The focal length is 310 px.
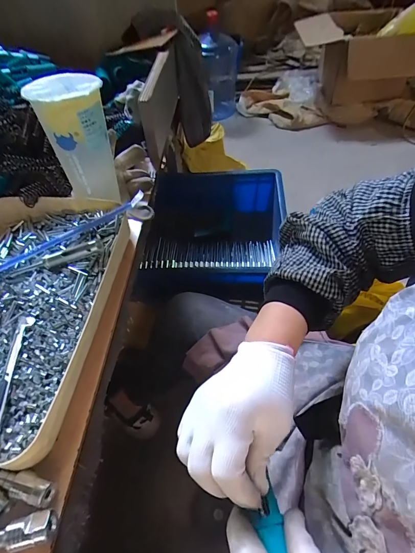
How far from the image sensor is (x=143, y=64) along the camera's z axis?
28.08 inches

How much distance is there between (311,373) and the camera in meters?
0.452

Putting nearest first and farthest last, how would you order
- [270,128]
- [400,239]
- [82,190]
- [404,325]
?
[404,325]
[400,239]
[82,190]
[270,128]

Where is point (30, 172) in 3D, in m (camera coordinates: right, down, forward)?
(-0.254, -0.149, 0.443)

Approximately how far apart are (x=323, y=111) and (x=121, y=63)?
4.271ft

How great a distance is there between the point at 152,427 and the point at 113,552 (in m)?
0.243

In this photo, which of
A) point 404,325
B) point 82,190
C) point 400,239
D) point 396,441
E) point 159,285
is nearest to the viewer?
point 396,441

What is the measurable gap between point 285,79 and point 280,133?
0.341 meters

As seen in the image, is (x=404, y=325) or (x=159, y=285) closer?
(x=404, y=325)

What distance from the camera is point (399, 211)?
0.932 ft

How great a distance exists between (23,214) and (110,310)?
9.37 inches

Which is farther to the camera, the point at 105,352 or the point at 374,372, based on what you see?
the point at 105,352

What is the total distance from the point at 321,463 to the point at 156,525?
55.4cm

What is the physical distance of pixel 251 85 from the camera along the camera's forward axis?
1.843 meters

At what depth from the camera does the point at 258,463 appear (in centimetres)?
24.5

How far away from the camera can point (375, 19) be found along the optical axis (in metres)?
1.272

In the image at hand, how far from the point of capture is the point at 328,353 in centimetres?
46.2

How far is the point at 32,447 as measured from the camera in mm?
253

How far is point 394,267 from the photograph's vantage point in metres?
0.311

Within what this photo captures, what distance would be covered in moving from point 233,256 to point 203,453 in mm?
620

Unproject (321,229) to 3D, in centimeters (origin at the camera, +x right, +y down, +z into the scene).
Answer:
(12.4, -5.1, 33.5)

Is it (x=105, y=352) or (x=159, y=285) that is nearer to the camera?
(x=105, y=352)

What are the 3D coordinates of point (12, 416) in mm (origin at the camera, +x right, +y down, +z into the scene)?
(-173, 125, 274)
